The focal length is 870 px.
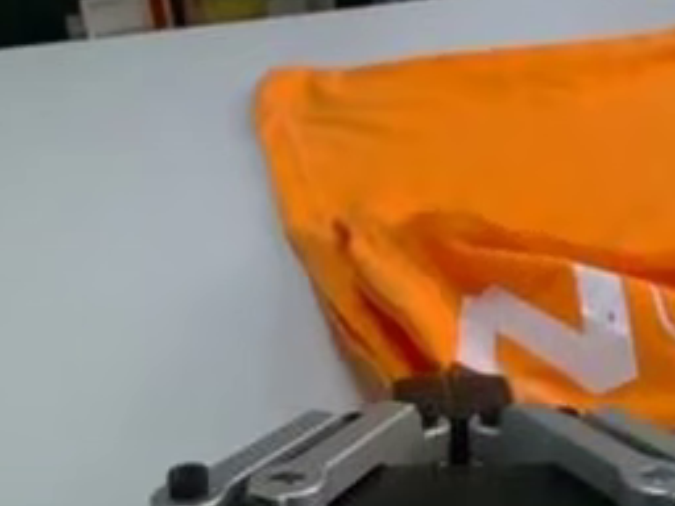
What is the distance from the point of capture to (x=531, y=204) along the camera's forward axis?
0.365m

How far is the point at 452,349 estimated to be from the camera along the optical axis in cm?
27.5

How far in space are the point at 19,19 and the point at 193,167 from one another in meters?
1.613

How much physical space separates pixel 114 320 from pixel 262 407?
8.4 cm

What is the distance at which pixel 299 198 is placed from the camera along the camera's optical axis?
392mm

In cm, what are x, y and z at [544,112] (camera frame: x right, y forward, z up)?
(11.0, 44.8, 7.5)

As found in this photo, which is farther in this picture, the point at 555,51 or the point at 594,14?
the point at 594,14

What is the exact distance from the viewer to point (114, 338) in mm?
325

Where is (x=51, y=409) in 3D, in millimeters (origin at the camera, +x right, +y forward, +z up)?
(-92, 294, -50)

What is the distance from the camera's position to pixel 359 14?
2.117 ft

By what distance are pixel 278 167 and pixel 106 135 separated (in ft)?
0.426

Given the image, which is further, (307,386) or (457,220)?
(457,220)

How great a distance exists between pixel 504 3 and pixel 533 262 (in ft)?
1.306

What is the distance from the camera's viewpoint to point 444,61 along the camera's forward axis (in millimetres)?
507

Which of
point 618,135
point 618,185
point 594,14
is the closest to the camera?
point 618,185

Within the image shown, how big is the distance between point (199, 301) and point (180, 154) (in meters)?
0.145

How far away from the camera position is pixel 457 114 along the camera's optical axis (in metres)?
0.461

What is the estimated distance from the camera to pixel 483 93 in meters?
0.477

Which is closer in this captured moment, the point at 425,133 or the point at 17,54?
the point at 425,133

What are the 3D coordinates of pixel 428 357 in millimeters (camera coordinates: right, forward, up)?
(29, 275, -32)

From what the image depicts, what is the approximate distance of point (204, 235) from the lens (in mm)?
382

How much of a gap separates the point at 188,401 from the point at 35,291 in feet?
0.351

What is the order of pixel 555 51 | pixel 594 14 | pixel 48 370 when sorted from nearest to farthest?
pixel 48 370
pixel 555 51
pixel 594 14
